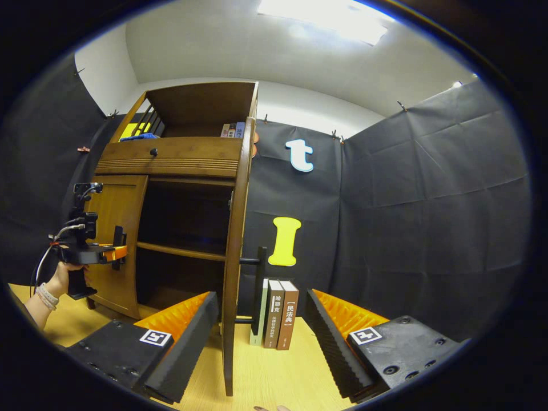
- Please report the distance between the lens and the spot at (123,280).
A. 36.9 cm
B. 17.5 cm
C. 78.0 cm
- A
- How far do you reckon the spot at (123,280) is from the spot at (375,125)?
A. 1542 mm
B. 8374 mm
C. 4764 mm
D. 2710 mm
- A
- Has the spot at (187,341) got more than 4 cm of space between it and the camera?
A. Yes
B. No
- A
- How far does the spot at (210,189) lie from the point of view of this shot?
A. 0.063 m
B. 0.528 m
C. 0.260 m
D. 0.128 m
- B
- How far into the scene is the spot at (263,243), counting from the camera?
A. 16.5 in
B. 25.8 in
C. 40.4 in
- C
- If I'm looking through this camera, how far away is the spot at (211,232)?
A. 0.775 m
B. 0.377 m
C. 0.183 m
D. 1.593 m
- A
